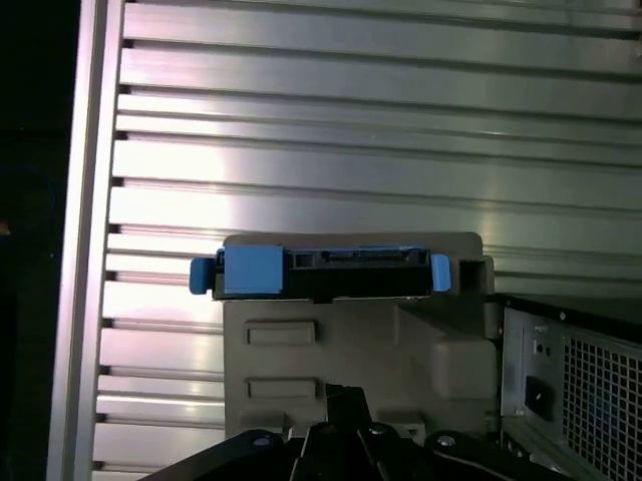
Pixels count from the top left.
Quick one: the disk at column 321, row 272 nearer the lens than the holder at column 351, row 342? Yes
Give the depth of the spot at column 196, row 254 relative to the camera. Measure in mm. About 333 millimetres
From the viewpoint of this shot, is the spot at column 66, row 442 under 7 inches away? No
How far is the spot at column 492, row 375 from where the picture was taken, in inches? About 7.6 inches
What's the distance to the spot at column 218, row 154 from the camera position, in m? About 0.335 metres
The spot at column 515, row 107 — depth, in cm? About 34.3 centimetres
